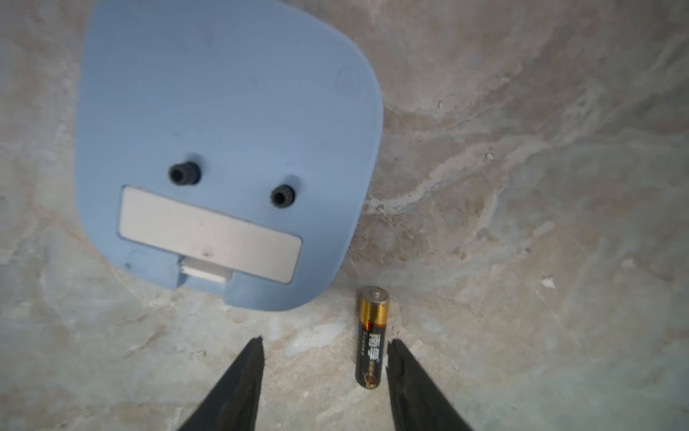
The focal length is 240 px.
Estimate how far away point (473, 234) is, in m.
0.12
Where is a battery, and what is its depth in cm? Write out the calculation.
Location: (374, 304)
Edge pixels: (365, 387), (376, 286)
Span in pixels = √((376 − 365)² + (387 − 286)²) = 102 px
Actual span ≈ 5.1 cm
Distance = focal length × actual span / span in pixels = 240 × 5.1 / 102 = 12.0 cm
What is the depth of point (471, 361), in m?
0.14
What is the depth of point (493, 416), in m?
0.15
